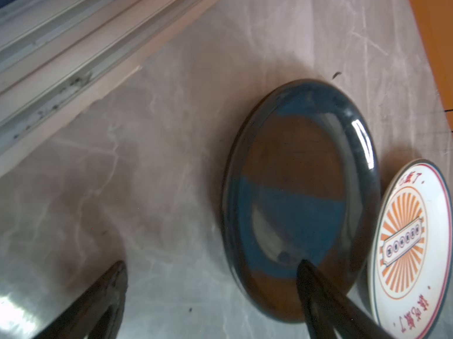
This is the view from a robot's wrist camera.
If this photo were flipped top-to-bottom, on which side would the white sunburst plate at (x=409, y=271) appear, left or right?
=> right
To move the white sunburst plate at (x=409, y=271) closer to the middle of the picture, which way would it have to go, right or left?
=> left
